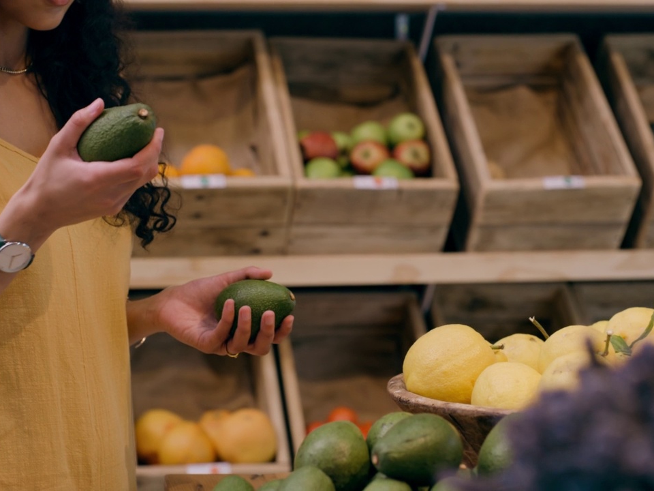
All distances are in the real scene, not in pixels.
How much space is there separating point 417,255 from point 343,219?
0.24 m

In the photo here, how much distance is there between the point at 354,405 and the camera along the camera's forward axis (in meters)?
2.54

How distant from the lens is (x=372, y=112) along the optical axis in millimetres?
2727

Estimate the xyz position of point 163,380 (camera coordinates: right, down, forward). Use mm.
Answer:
(-506, 415, 2467)

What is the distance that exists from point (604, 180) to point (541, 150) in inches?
18.7

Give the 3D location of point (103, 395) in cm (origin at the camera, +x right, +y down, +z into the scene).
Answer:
(-33, 22, 117)

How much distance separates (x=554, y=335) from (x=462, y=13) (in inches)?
75.8

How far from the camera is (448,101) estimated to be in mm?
2489

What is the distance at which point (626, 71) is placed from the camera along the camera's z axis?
101 inches

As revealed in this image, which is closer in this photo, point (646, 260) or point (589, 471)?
point (589, 471)

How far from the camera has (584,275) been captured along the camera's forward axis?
2359mm

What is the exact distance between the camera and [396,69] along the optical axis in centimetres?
269

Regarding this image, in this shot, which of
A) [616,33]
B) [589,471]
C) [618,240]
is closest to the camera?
[589,471]

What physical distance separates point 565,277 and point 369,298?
602 mm

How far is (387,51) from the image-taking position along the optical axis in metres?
2.64

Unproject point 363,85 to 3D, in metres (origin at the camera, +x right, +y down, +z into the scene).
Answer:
(0.12, -0.54, 2.72)

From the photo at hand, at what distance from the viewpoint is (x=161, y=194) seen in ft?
4.59

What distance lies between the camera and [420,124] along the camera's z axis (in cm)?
251

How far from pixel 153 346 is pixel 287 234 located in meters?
0.64

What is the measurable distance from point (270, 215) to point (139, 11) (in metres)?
0.85

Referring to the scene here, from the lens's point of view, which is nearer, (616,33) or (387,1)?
(387,1)

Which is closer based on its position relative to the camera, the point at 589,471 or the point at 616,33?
the point at 589,471

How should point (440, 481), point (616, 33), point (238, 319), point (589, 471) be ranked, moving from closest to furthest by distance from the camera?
point (589, 471)
point (440, 481)
point (238, 319)
point (616, 33)
